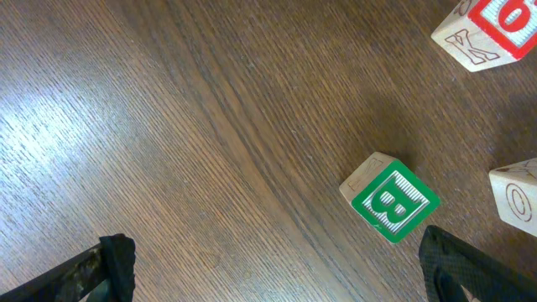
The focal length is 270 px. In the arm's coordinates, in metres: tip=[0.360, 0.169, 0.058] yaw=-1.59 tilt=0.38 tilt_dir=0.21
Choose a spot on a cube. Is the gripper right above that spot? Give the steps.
Cube: pixel (513, 179)
Going straight down, the gripper lands at: (277, 198)
Offset right in the image: about 0.117 m
Offset up in the image: about 0.018 m
Image right, in the arm's axes = (cos(yaw), sin(yaw)) = (cos(-1.59), sin(-1.59)) = (-0.019, -1.000)
Image up, in the arm's axes = (-sin(yaw), cos(yaw)) = (1.000, -0.019)
Move = offset right * image right + offset up * image up = 0.117 * (-0.019, -1.000) + 0.018 * (1.000, -0.019) = (0.016, -0.117) m
Goal = tip + move = (0.360, 0.169) + (0.016, -0.117) = (0.376, 0.052) m
Length of the move = sqrt(0.016^2 + (-0.117)^2) = 0.118 m
Lined up (within 0.02 m)? 0.118 >= 0.02, so no
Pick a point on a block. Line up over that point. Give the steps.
Block: pixel (485, 33)
Going straight down, the gripper lands at: (277, 198)
Offset right in the image: about 0.090 m
Offset up in the image: about 0.084 m
Image right, in the arm's axes = (cos(yaw), sin(yaw)) = (cos(-1.59), sin(-1.59)) = (-0.019, -1.000)
Image up, in the arm's axes = (-sin(yaw), cos(yaw)) = (1.000, -0.019)
Move = offset right * image right + offset up * image up = 0.090 * (-0.019, -1.000) + 0.084 * (1.000, -0.019) = (0.082, -0.092) m
Goal = tip + move = (0.360, 0.169) + (0.082, -0.092) = (0.442, 0.077) m
Length of the move = sqrt(0.082^2 + (-0.092)^2) = 0.123 m
Lined up before the move (within 0.02 m)? 0.123 >= 0.02, so no
